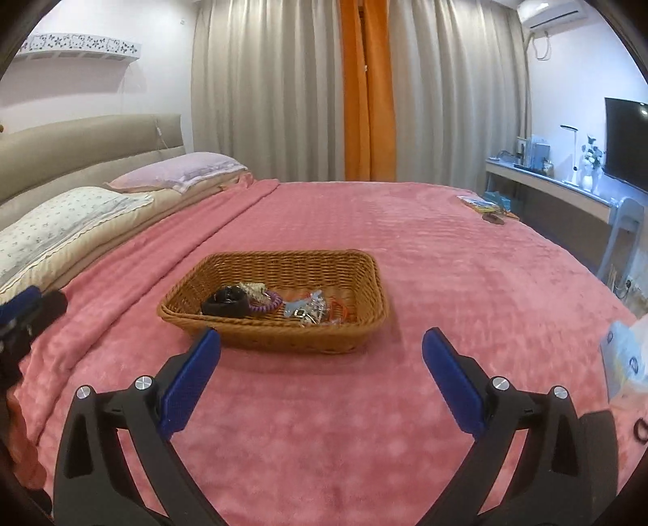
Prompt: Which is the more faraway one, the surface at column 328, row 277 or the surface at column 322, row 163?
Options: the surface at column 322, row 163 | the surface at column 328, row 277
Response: the surface at column 322, row 163

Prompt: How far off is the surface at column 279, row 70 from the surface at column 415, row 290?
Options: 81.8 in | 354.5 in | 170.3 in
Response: 81.8 in

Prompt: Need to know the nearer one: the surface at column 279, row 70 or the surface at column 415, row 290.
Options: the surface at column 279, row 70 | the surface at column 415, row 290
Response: the surface at column 415, row 290

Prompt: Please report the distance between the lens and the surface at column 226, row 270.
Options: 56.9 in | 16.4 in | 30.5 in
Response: 16.4 in

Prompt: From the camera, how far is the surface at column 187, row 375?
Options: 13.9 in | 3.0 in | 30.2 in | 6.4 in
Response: 3.0 in

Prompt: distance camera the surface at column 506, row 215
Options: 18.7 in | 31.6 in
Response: 31.6 in

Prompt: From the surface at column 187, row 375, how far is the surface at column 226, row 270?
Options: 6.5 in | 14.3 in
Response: 14.3 in

